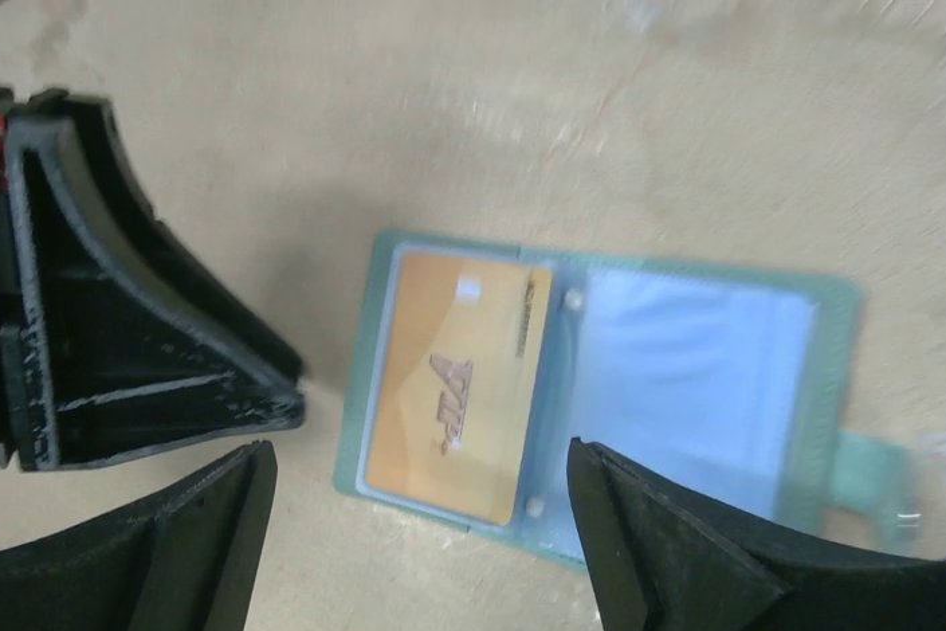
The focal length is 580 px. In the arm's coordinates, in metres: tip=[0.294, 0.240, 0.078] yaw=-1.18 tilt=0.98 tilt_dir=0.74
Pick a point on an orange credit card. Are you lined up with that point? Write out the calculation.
Orange credit card: at (456, 390)
Where the gripper would land if it went straight down: (493, 461)
Offset right in the image ≈ -0.012 m
Offset up in the image ≈ 0.024 m
Image right, in the arm's axes = (cos(yaw), sin(yaw)) = (cos(-1.18), sin(-1.18)) = (0.381, -0.925)
Image up, in the arm's axes = (-sin(yaw), cos(yaw)) = (0.925, 0.381)
Move = offset right * image right + offset up * image up = -0.012 * (0.381, -0.925) + 0.024 * (0.925, 0.381) = (0.018, 0.020) m
Target = tip + move = (0.294, 0.240) + (0.018, 0.020) = (0.312, 0.260) m
Distance to move = sqrt(0.018^2 + 0.020^2) = 0.027 m
Lined up (within 0.02 m)? 0.027 >= 0.02, so no
